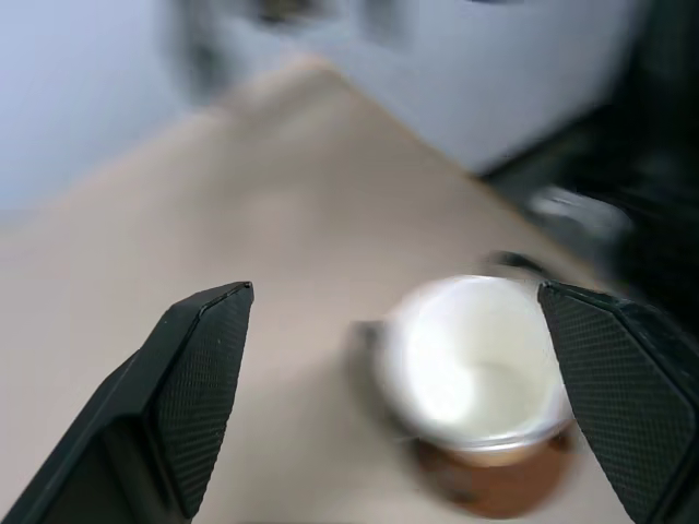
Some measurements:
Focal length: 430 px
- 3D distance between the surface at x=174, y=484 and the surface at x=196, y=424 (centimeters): 0.9
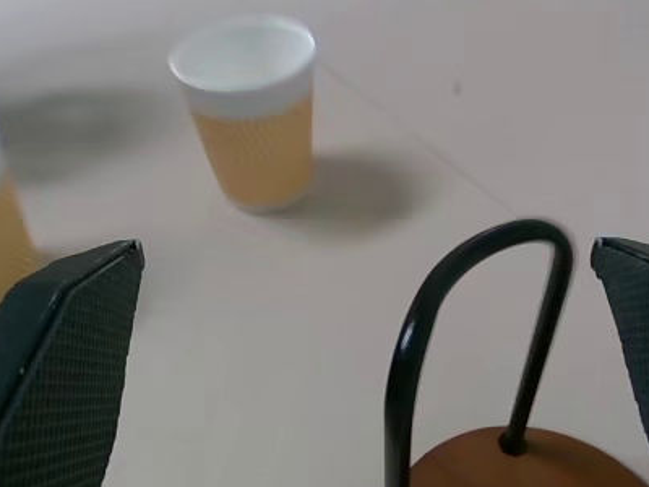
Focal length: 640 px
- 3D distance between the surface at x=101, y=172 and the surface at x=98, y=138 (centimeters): 3.6
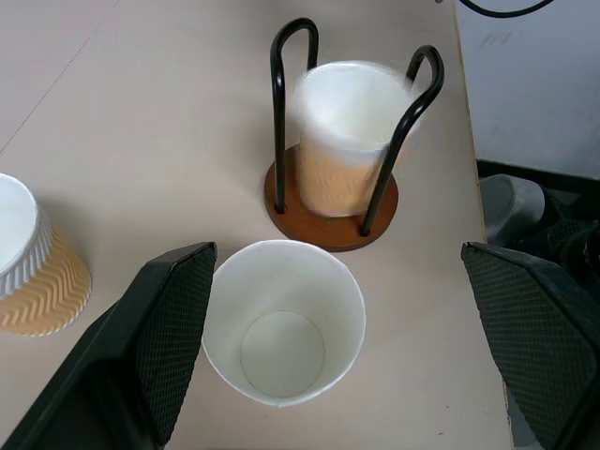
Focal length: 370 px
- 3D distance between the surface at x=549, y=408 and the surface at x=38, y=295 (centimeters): 22.7
